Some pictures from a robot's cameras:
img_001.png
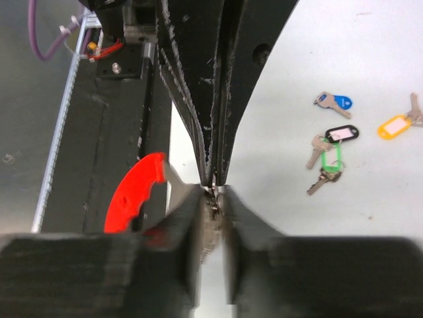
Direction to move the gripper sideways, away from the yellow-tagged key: left.
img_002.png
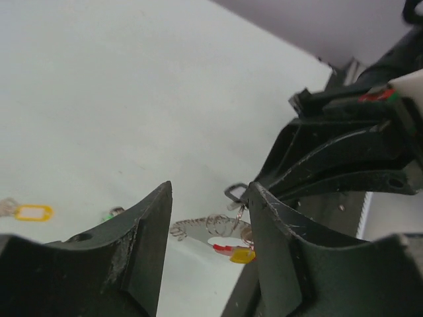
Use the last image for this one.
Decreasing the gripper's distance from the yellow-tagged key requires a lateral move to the left.
